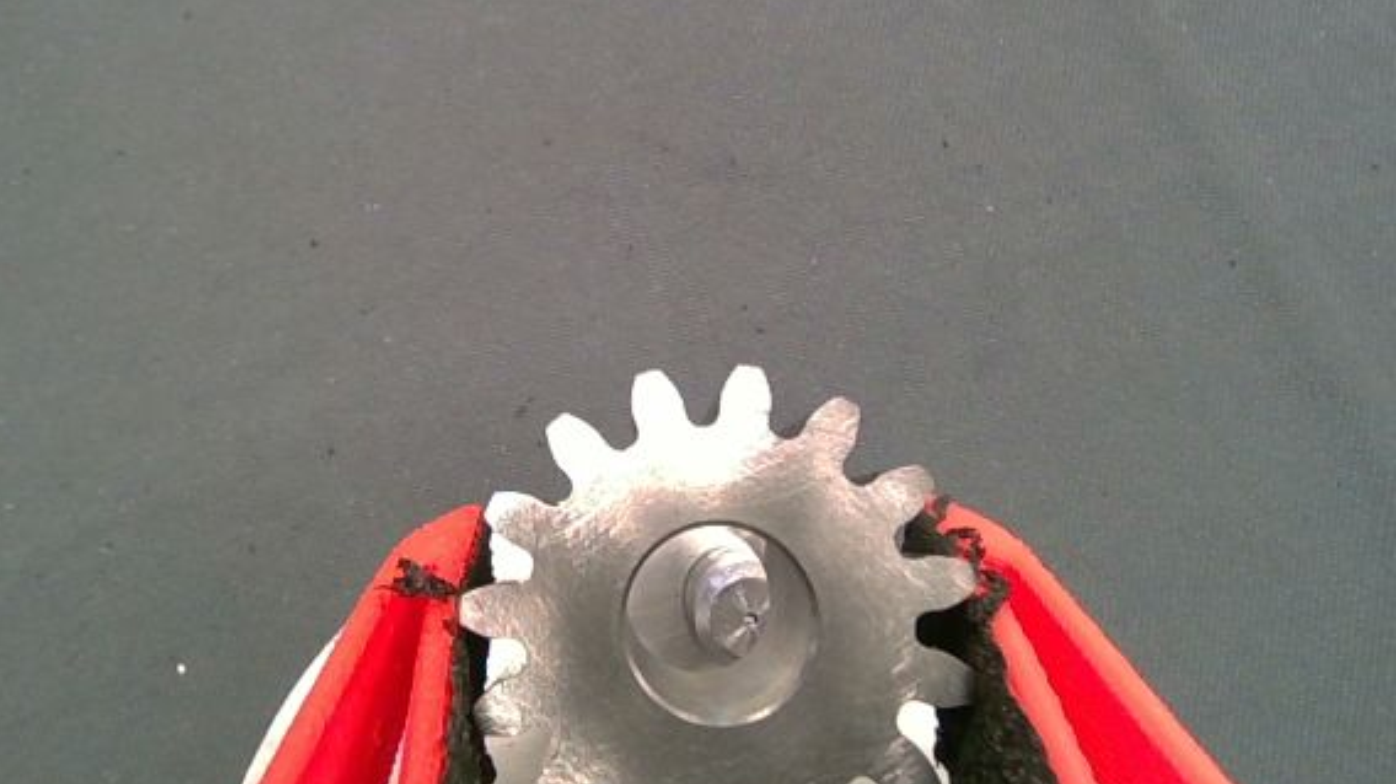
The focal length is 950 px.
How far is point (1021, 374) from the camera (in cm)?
15.6
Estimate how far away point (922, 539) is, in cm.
8.2
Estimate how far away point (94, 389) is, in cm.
16.0
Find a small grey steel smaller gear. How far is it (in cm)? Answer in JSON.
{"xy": [711, 610], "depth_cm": 7.6}
